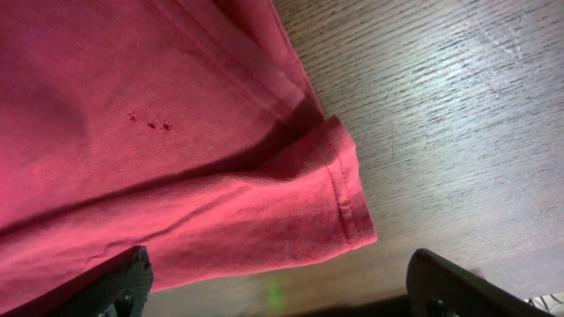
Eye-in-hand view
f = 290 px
I'm trying to tell which is farther from the camera, the stitched hem seen at (349,198) or the point at (395,28).
the stitched hem seen at (349,198)
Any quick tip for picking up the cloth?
Pinch a loose edge or corner, then lift gently.
I'm trying to tell which is farther from the camera, the point at (59,268) or the point at (214,42).
the point at (59,268)
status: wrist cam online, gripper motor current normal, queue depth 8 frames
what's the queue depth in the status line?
The queue depth is 8 frames.
Distance of the point at (514,113) from the lens? Roughly is fine.
133mm
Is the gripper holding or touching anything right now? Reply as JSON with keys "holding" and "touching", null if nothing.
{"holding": null, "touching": null}
Farther one, the point at (540,142) or the point at (471,62)?
the point at (540,142)
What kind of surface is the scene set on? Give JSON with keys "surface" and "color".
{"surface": "smooth, faintly streaked flat surface", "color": "grey-brown"}
